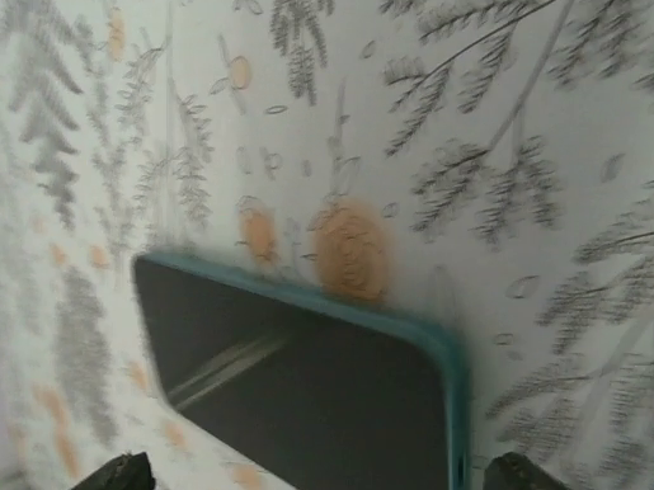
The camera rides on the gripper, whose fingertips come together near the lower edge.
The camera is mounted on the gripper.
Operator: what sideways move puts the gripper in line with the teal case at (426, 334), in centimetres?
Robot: I'd say 2.5 cm right.
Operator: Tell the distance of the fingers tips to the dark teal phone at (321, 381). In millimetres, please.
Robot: My estimate: 58 mm.
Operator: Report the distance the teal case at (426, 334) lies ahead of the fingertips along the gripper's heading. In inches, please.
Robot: 1.5 in more.
